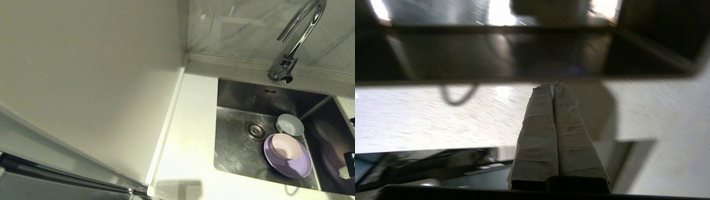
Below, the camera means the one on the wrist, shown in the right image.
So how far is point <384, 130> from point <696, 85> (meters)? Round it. Estimated: 0.39 m.
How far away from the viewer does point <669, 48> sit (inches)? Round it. Approximately 10 in.
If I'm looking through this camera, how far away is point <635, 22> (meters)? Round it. I'd estimate 0.33 m.
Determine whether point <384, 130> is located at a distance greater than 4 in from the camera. yes
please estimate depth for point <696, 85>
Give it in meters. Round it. It's roughly 0.22 m from the lens.
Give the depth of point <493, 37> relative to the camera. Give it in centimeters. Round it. 35 cm, roughly.
